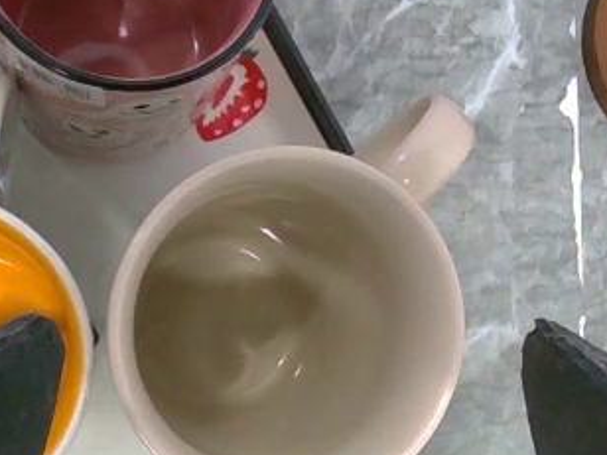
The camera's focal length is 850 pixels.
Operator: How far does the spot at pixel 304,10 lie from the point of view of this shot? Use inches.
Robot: 14.8 in
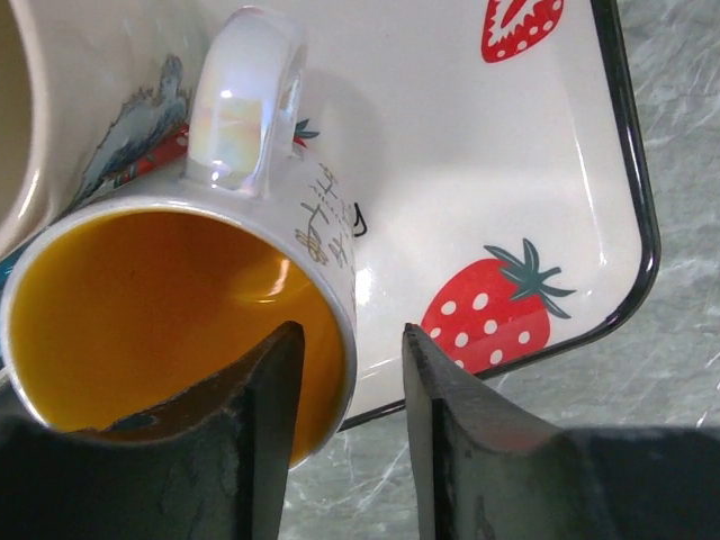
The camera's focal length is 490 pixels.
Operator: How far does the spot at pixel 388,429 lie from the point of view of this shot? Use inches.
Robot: 11.2 in
